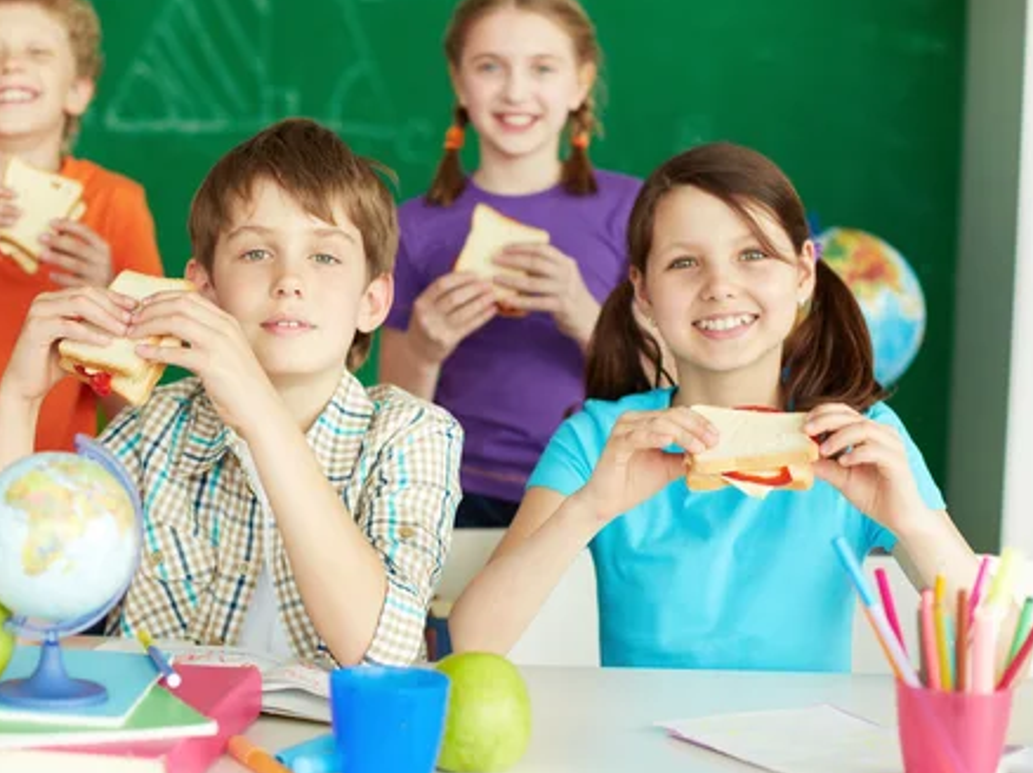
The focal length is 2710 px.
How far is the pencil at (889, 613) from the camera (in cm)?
152.9
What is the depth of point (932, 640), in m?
1.498
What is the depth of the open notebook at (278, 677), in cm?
165.2
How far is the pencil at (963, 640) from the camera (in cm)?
149.2
